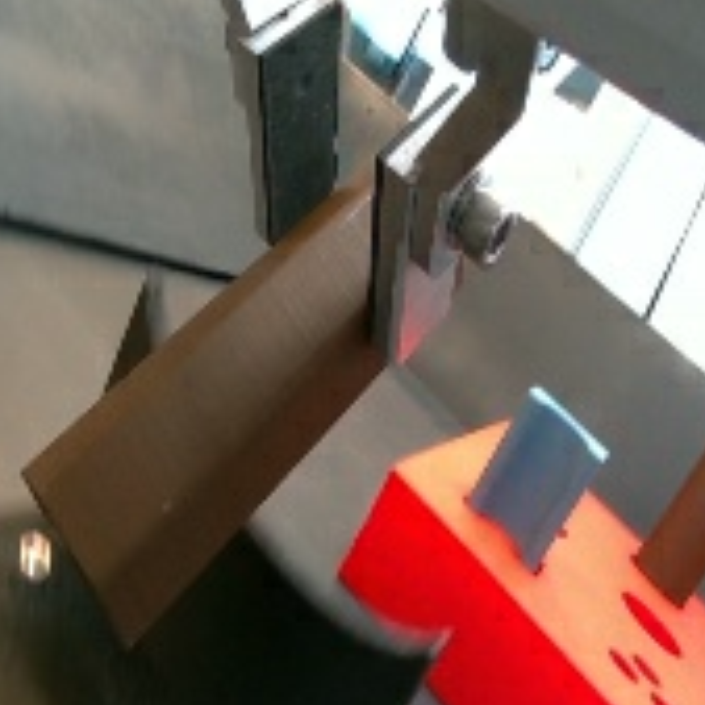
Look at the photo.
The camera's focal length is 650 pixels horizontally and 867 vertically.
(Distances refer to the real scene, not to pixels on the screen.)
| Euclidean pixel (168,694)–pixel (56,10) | 32.7 cm |
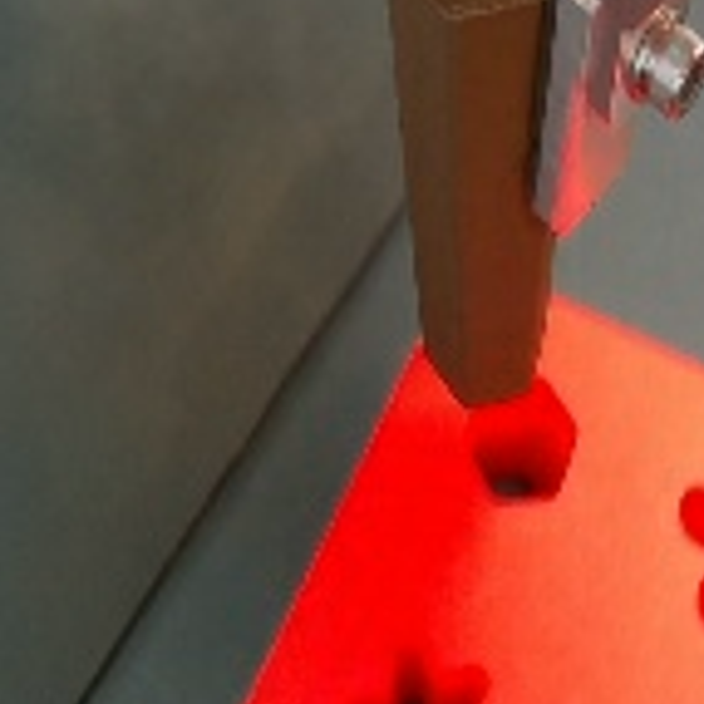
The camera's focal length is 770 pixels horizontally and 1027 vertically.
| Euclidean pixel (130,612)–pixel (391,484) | 9.9 cm |
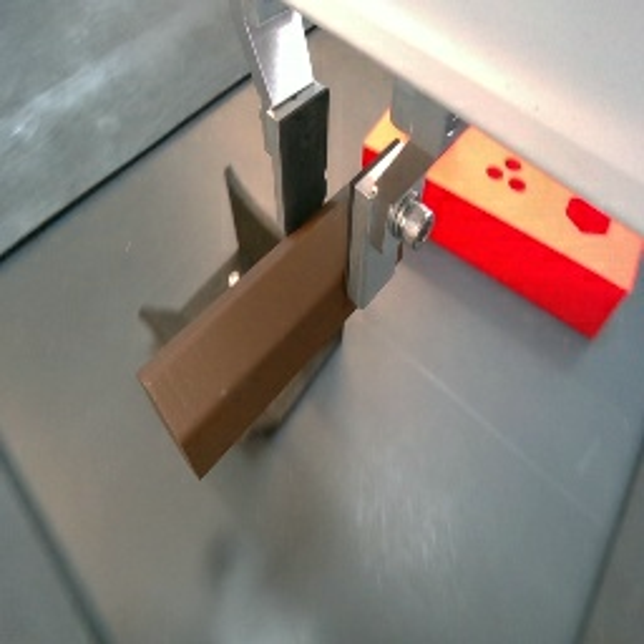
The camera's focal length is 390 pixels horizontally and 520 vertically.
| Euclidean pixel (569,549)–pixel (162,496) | 27.4 cm |
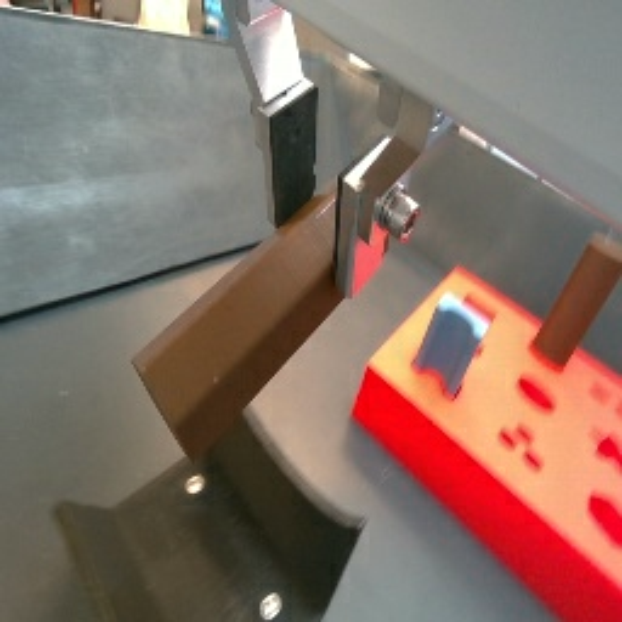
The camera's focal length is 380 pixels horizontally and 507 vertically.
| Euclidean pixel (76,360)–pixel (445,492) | 30.6 cm |
